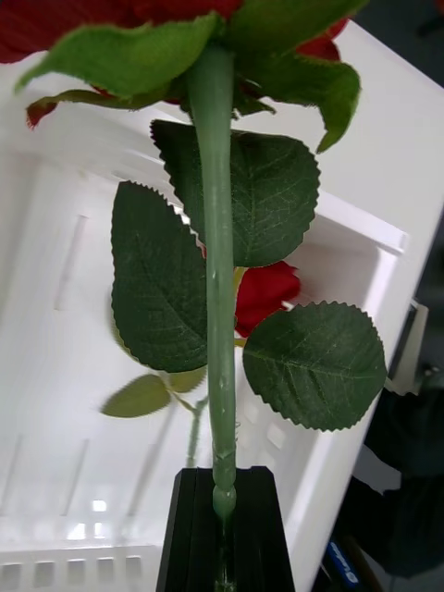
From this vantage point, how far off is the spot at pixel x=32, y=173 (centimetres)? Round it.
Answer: ~26 cm
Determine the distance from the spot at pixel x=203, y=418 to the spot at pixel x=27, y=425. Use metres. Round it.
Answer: ~0.15 m
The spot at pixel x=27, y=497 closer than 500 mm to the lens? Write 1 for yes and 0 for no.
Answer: 1
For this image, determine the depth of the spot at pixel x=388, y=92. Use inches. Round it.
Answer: ~14 in
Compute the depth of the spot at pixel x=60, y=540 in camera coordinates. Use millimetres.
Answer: ~318 mm
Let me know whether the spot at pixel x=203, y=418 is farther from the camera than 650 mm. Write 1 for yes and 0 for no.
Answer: 0
